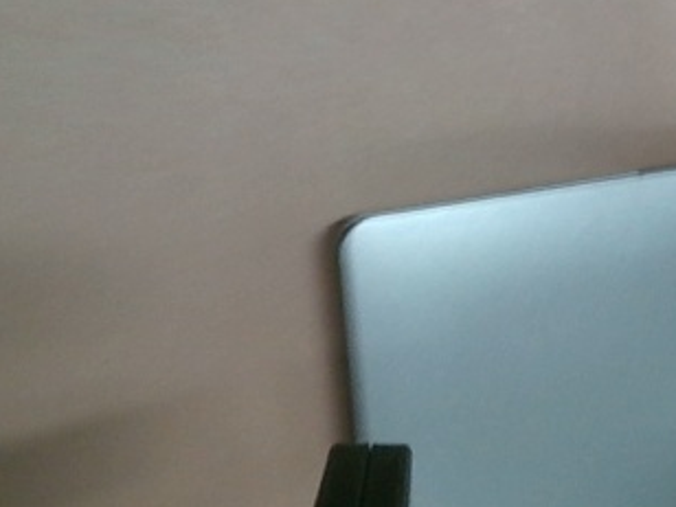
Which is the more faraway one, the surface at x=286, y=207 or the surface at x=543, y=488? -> The surface at x=543, y=488.
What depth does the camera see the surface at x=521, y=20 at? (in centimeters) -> About 29.1 cm.
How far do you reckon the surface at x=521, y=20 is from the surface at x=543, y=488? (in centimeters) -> About 17.0 cm.
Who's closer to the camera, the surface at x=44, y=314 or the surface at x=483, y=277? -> The surface at x=44, y=314.
